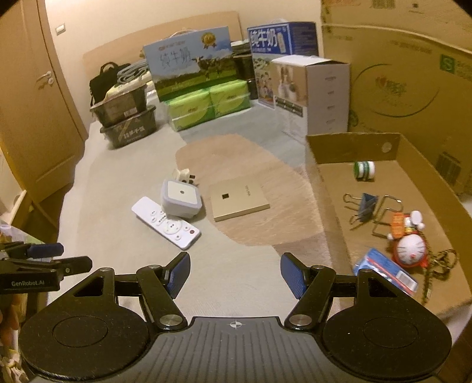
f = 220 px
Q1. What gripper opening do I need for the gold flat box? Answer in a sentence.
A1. To grasp the gold flat box, the gripper must open about 8.7 centimetres.

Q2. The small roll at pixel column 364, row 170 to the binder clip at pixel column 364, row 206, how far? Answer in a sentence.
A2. The 3D distance between the small roll and the binder clip comes to 9.8 centimetres.

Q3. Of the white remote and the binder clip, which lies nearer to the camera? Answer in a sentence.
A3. The nearer to the camera, of the white remote and the binder clip, is the binder clip.

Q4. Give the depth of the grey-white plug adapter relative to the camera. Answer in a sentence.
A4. The z-distance from the camera to the grey-white plug adapter is 33.1 centimetres.

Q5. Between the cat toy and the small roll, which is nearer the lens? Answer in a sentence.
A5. Between the small roll and the cat toy, the one that comes first in depth is the cat toy.

